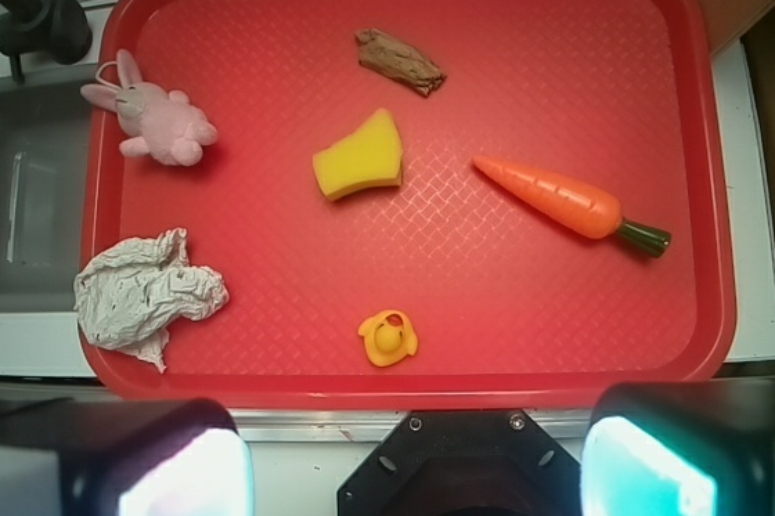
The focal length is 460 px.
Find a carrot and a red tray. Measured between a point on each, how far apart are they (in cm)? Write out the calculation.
Carrot: pixel (554, 199), depth ≈ 30.5 cm
Red tray: pixel (397, 381), depth ≈ 31.0 cm
Offset across the image ≈ 16.1 cm
Depth offset = 31.0 − 30.5 = 0.5 cm
Straight-line distance = √(offset across the image² + depth offset²) = √(16.1² + 0.5²) = 16.1 cm
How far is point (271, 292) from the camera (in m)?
0.33
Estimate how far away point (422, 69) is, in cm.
32.9
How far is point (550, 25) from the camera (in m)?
0.34
